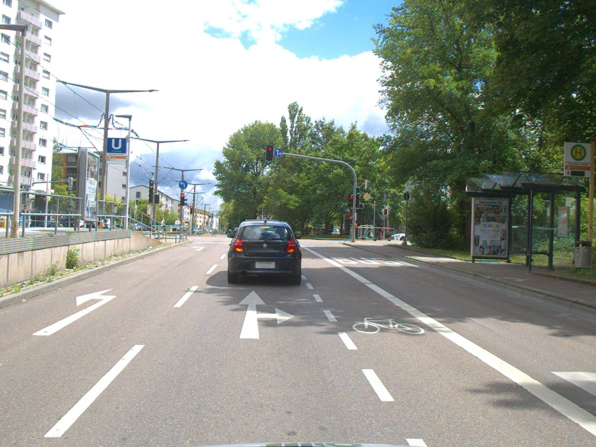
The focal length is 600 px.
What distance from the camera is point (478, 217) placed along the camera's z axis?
21567 mm

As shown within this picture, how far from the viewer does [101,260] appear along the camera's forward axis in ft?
58.0

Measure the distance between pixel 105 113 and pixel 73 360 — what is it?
119ft

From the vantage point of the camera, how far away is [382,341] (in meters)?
7.66

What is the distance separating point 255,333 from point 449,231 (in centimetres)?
2622

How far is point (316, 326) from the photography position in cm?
873

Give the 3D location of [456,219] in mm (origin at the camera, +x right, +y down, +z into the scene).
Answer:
(8723, -233, 33290)

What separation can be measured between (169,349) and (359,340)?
2.41m

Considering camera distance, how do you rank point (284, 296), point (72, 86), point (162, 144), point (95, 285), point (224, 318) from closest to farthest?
point (224, 318) < point (284, 296) < point (95, 285) < point (72, 86) < point (162, 144)

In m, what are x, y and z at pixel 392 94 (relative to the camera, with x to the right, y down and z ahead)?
(4.38, -5.75, 28.11)

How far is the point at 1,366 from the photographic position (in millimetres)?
6009

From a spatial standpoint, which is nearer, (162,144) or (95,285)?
(95,285)

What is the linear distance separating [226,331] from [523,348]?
3792mm

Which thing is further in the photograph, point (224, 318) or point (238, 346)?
point (224, 318)

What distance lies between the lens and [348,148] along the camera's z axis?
70.7m

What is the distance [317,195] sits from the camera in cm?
6939

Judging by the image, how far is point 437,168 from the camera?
2536 cm

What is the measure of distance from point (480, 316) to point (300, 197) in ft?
222

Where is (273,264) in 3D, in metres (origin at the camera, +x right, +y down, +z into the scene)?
(-0.55, 0.86, 13.25)

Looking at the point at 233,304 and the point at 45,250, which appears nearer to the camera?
the point at 233,304

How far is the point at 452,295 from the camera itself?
1255 centimetres

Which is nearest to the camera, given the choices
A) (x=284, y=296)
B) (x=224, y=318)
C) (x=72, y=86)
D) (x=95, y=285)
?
(x=224, y=318)

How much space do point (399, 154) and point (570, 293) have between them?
14753mm
